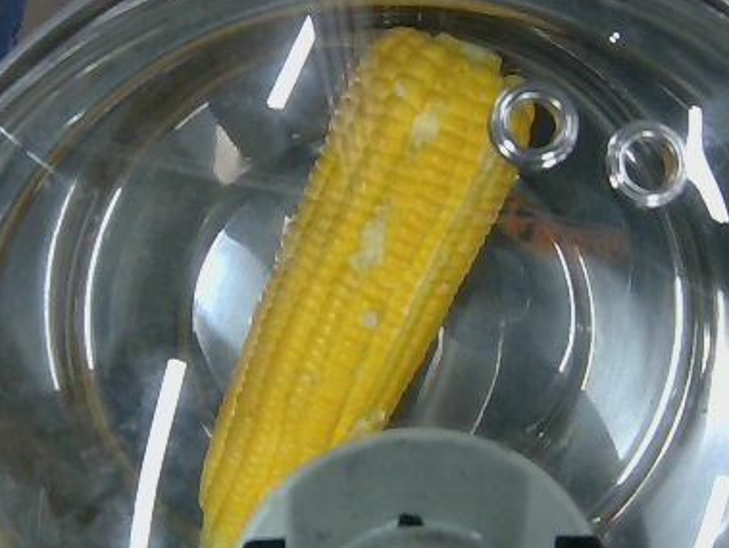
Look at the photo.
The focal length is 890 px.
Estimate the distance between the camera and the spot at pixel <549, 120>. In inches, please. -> 9.0
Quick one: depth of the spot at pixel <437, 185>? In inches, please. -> 8.9
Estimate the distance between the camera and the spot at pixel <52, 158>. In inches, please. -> 8.2
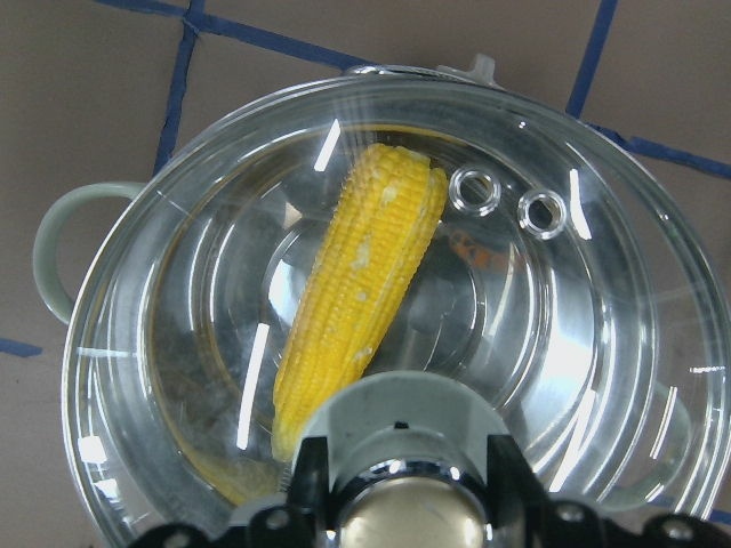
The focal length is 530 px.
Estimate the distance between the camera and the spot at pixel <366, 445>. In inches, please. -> 5.8
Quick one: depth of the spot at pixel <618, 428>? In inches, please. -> 9.6
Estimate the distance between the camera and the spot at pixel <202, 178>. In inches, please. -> 8.4
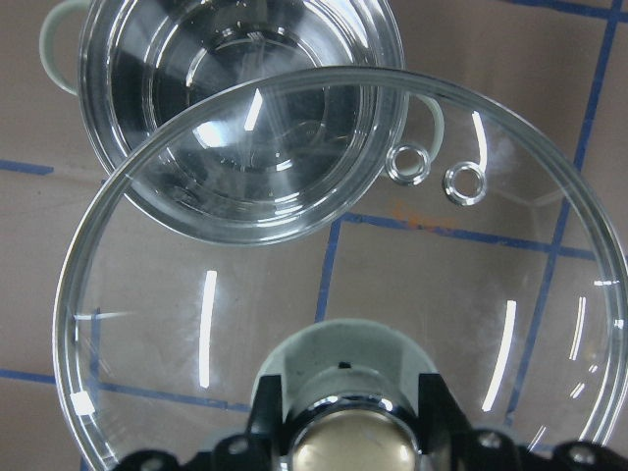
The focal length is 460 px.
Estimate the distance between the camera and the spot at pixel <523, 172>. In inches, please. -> 17.5
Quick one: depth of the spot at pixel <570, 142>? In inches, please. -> 18.4
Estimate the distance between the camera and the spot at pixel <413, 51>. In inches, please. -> 17.7
